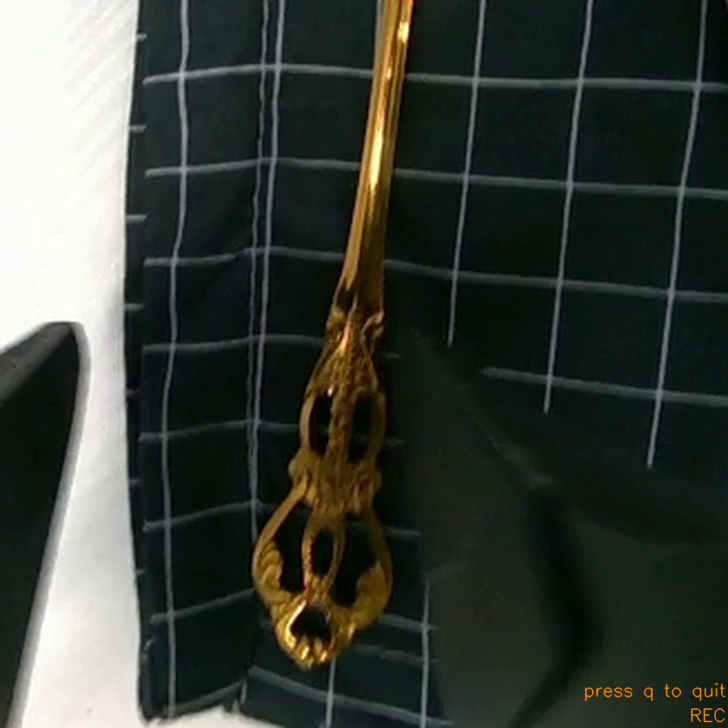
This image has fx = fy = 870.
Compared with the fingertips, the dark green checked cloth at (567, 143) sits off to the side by 52 mm right.
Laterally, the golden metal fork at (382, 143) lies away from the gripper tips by 24 mm right.
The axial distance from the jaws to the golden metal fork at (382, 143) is 22 mm.
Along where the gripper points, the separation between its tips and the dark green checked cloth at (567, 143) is 18 mm.
